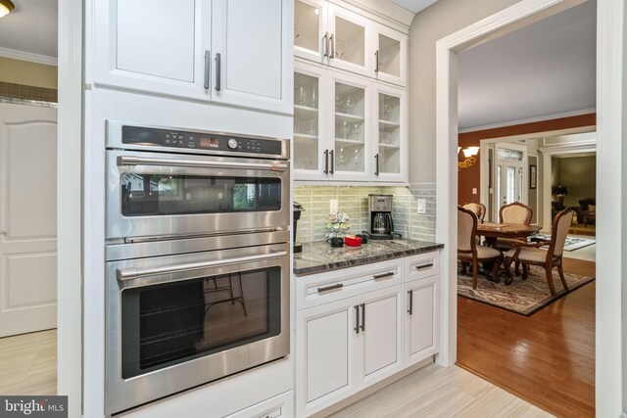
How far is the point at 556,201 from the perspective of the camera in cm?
1195

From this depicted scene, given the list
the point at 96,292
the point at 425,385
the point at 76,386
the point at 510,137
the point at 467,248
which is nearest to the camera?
the point at 96,292

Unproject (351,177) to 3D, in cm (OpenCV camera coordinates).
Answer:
(27, -23, 231)

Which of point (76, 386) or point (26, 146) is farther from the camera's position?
point (26, 146)

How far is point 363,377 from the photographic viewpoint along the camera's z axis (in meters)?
1.95

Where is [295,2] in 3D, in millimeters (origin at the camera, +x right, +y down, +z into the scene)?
(-117, -1336, 2062)

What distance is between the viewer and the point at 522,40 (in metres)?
3.18

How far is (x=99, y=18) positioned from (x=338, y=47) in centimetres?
155

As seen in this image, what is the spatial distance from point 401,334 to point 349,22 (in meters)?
2.20

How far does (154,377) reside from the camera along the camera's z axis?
1286mm

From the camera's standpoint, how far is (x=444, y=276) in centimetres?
241

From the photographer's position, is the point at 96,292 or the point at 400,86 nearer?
the point at 96,292

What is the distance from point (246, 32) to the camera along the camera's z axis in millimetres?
1517

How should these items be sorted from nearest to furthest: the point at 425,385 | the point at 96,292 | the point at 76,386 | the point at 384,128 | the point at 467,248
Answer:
the point at 96,292
the point at 76,386
the point at 425,385
the point at 384,128
the point at 467,248

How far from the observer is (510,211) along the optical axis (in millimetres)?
5398

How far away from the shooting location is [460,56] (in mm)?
3549

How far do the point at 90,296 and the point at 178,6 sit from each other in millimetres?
1218

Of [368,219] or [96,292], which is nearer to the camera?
[96,292]

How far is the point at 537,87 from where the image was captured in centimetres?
457

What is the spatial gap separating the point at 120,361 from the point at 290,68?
1529mm

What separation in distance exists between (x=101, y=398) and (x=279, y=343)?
75cm

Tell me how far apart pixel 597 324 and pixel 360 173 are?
1.59 m

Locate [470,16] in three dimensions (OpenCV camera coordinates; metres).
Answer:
(1.09, -1.34, 2.21)
